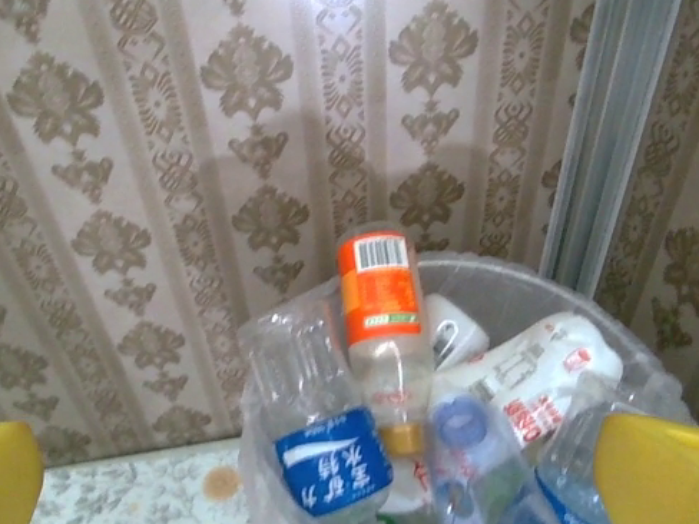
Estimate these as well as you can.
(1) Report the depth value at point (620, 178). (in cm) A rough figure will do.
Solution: 48 centimetres
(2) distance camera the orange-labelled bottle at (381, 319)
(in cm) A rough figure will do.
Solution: 38 centimetres
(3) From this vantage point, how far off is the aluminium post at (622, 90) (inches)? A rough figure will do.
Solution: 17 inches
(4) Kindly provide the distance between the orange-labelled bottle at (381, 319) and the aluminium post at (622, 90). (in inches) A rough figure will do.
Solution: 10 inches
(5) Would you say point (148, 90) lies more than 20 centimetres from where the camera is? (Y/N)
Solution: Y
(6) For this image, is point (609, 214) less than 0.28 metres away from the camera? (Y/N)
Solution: N
